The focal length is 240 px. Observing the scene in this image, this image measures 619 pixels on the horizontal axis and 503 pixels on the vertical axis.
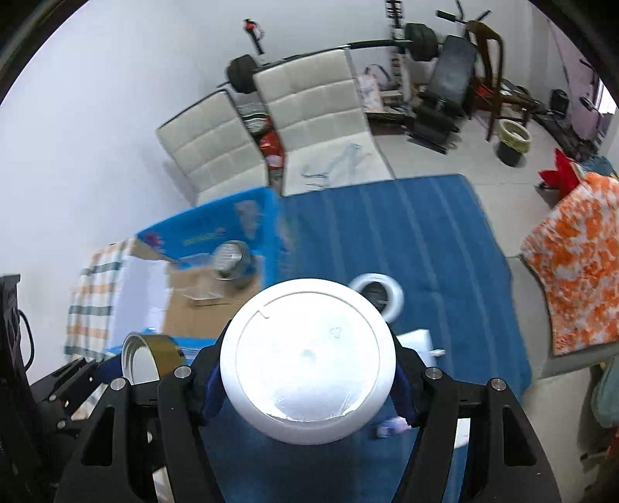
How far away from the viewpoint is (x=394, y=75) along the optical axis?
1.390 m

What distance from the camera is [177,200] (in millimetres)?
1125

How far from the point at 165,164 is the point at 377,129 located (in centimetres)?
149.4

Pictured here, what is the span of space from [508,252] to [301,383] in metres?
1.334

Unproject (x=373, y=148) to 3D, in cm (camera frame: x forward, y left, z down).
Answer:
(88.0, -27.7, -48.4)

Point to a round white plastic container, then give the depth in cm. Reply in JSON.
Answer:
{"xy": [307, 360], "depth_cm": 8.4}

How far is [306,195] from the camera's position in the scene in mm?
458

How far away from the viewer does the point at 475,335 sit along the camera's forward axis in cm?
26.9

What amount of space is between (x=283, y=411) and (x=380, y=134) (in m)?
1.856

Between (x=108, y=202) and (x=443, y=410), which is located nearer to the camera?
(x=443, y=410)

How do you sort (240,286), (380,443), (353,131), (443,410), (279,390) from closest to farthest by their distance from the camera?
(443,410), (279,390), (380,443), (240,286), (353,131)

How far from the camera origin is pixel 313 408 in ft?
0.245

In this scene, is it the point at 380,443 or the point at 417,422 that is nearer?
the point at 417,422

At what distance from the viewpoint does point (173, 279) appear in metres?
0.450

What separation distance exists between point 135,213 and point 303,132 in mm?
845

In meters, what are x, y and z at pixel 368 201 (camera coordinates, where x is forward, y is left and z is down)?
(0.414, -0.111, -0.116)

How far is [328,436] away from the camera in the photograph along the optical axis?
0.069 m

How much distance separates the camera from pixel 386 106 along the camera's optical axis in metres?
1.625
